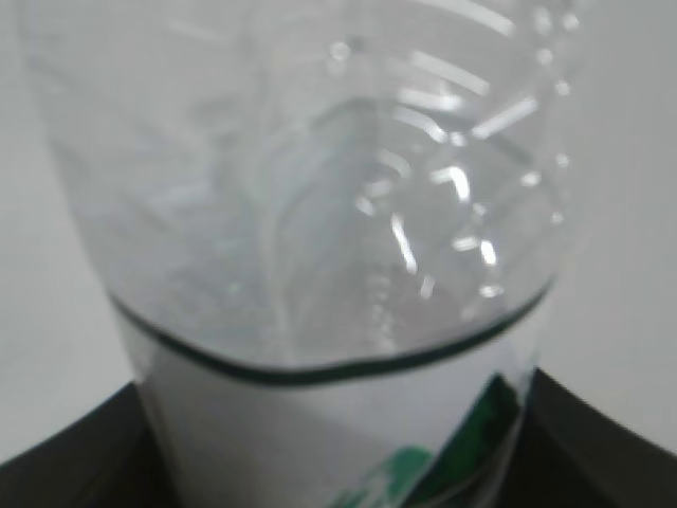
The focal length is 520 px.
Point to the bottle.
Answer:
(317, 180)

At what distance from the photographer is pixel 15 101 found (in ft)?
0.89

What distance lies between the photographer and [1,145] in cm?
25.1
